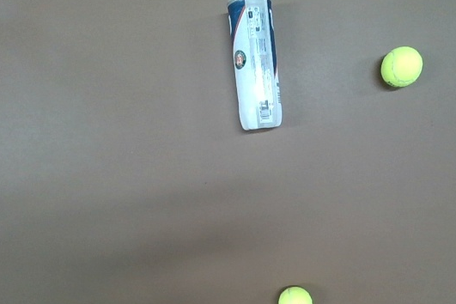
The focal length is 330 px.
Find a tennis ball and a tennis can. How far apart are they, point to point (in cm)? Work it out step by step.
Tennis ball: pixel (401, 67), depth ≈ 55.2 cm
Tennis can: pixel (256, 62), depth ≈ 53.8 cm
Offset across the image ≈ 24.3 cm
Depth offset = 55.2 − 53.8 = 1.4 cm
Total distance = √(offset across the image² + depth offset²) = √(24.3² + 1.4²) = 24.3 cm
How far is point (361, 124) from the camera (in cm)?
62.4
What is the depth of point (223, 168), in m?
0.64
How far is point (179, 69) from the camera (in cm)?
60.4
